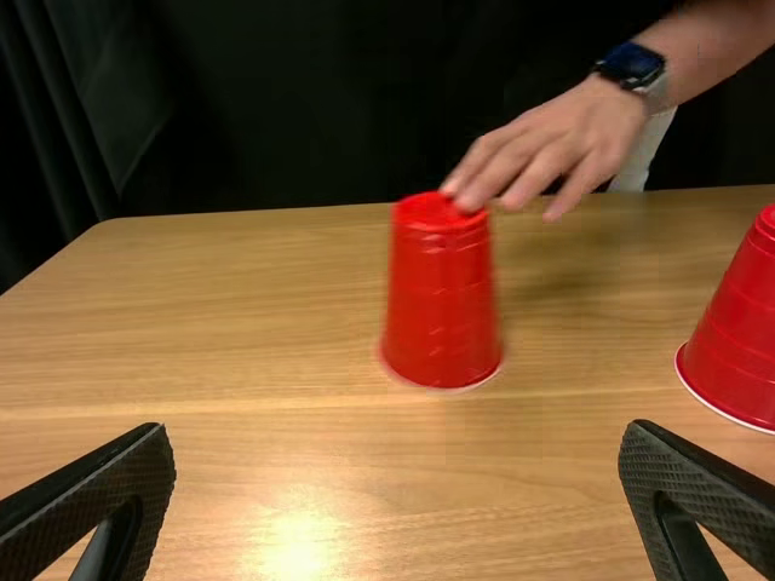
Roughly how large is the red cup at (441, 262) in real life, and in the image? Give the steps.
True size ≈ 12.9 cm
Edges: (441, 195), (441, 387)
Size in the image = 387 - 195 = 192 px
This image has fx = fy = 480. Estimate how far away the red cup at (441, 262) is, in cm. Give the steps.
Distance = focal length × true size / size in the image = 480 × 12.9 / 192 = 32.2 cm
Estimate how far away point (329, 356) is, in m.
0.362
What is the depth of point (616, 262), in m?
0.459
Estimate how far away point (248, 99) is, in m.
0.614
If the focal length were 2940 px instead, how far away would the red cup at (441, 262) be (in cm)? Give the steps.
Distance = focal length × true size / size in the image = 2940 × 12.9 / 192 = 197.5 cm
